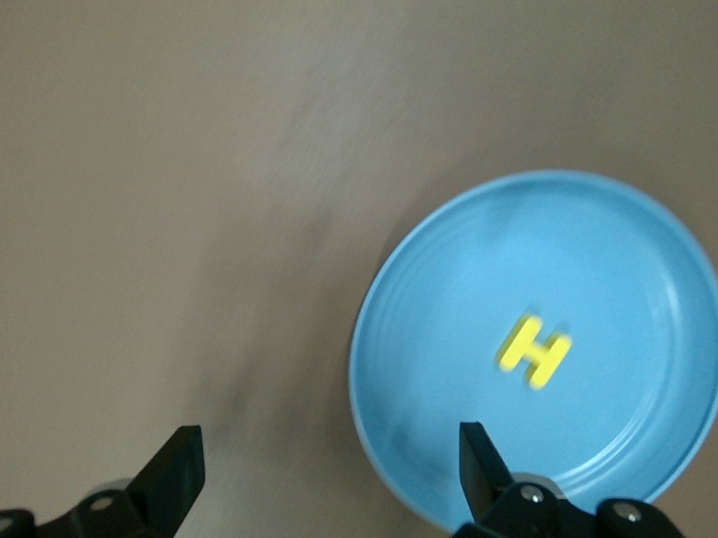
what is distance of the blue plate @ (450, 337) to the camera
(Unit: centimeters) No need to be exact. 24 cm
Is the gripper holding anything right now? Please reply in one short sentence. No, its two black fingers are apart with nothing held between them.
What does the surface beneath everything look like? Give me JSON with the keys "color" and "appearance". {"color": "brownish beige", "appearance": "plain and smooth, with soft shadows and a faint sheen"}
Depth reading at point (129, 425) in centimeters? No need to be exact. 24 cm
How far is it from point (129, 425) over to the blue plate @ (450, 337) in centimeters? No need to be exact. 18 cm
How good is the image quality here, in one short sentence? The image is dim and slightly soft, but the main shapes are easy to make out.
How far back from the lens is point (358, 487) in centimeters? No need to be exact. 25 cm
